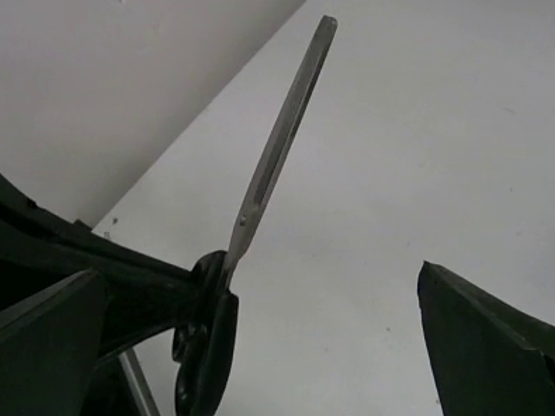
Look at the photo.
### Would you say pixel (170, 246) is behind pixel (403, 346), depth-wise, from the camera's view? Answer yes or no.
Yes

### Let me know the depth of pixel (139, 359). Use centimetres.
Approx. 58.8cm

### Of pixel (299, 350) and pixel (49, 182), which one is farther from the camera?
Pixel (49, 182)

